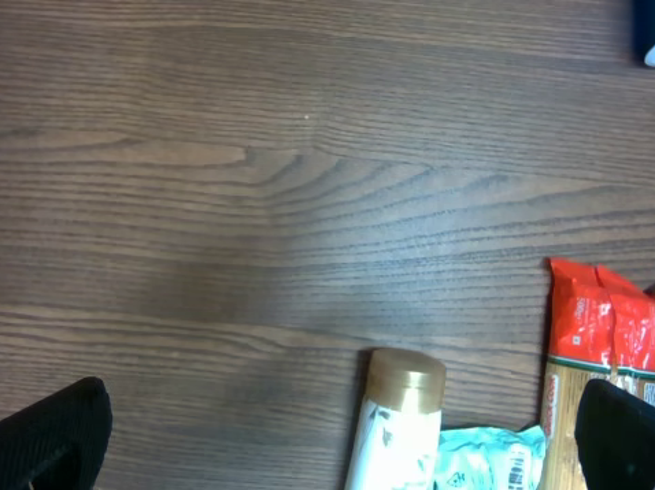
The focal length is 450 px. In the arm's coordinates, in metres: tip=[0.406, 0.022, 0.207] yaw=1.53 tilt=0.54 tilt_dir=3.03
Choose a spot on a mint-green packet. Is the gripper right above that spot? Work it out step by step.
Mint-green packet: at (489, 457)
Spot straight below the gripper: (321, 321)
Gap right in the picture ≈ 0.108 m
Gap up in the picture ≈ -0.084 m
Picture right, in the arm's axes = (cos(yaw), sin(yaw)) = (cos(1.53), sin(1.53)) = (0.041, 0.999)
Picture up, in the arm's axes = (-sin(yaw), cos(yaw)) = (-0.999, 0.041)
Move = gap right · picture right + gap up · picture up = 0.108 · (0.041, 0.999) + (-0.084) · (-0.999, 0.041) = (0.088, 0.104) m
New position = tip + move = (0.406, 0.022) + (0.088, 0.104) = (0.494, 0.126) m
Length of the move = √(0.088² + 0.104²) = 0.136 m
Lined up (within 0.02 m)? 0.136 ≥ 0.02, so no
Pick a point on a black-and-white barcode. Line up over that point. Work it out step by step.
Black-and-white barcode: at (517, 464)
Spot straight below the gripper: (321, 321)
Gap right in the picture ≈ 0.126 m
Gap up in the picture ≈ -0.088 m
Picture right, in the arm's axes = (cos(yaw), sin(yaw)) = (cos(1.53), sin(1.53)) = (0.041, 0.999)
Picture up, in the arm's axes = (-sin(yaw), cos(yaw)) = (-0.999, 0.041)
Move = gap right · picture right + gap up · picture up = 0.126 · (0.041, 0.999) + (-0.088) · (-0.999, 0.041) = (0.093, 0.122) m
New position = tip + move = (0.406, 0.022) + (0.093, 0.122) = (0.499, 0.144) m
Length of the move = √(0.093² + 0.122²) = 0.153 m
Lined up to begin with (within 0.02 m)? 0.153 ≥ 0.02, so no
